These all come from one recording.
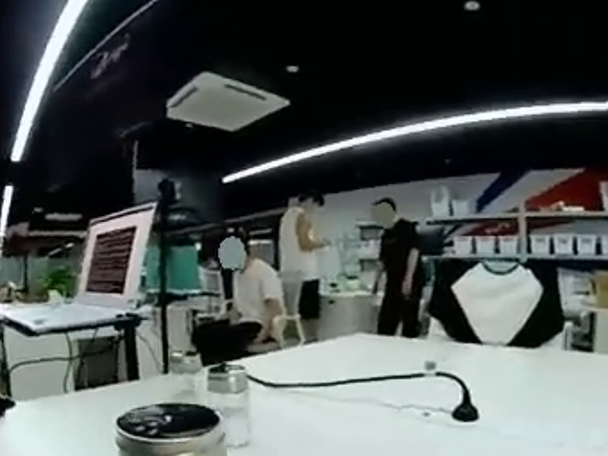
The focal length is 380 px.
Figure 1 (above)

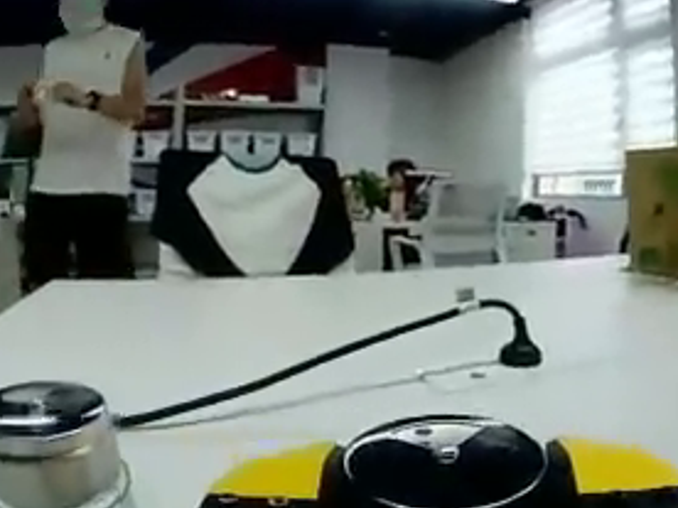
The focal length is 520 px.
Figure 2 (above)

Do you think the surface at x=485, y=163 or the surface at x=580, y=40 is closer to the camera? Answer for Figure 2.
the surface at x=580, y=40
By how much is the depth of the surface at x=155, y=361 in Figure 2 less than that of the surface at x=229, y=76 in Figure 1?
2436 millimeters
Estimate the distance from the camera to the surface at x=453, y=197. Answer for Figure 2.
about 2557 millimeters
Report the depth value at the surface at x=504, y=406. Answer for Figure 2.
about 334 millimeters
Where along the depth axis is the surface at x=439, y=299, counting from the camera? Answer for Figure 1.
about 1199 millimeters
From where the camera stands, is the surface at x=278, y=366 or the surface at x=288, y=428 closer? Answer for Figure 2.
the surface at x=288, y=428
